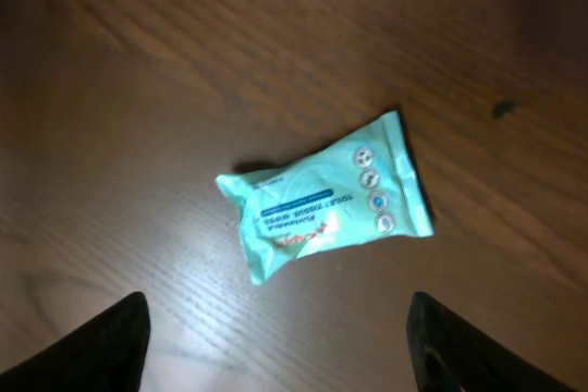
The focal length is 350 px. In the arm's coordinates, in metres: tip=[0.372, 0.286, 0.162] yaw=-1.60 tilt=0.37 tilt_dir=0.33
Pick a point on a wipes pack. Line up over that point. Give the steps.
Wipes pack: pixel (334, 201)
Where the gripper would land: (305, 228)
Gap right in the picture ~ 0.019 m
Gap up in the picture ~ 0.019 m
Picture right, in the arm's axes = (cos(yaw), sin(yaw)) = (cos(-1.60), sin(-1.60)) = (-0.029, -1.000)
Picture up, in the arm's axes = (-sin(yaw), cos(yaw)) = (1.000, -0.029)
Move = gap right * picture right + gap up * picture up = 0.019 * (-0.029, -1.000) + 0.019 * (1.000, -0.029) = (0.018, -0.020) m
New position = tip + move = (0.372, 0.286) + (0.018, -0.020) = (0.390, 0.266) m
Distance to move = sqrt(0.018**2 + (-0.020)**2) = 0.027 m
Lined up to begin with (within 0.02 m)? 0.027 >= 0.02, so no
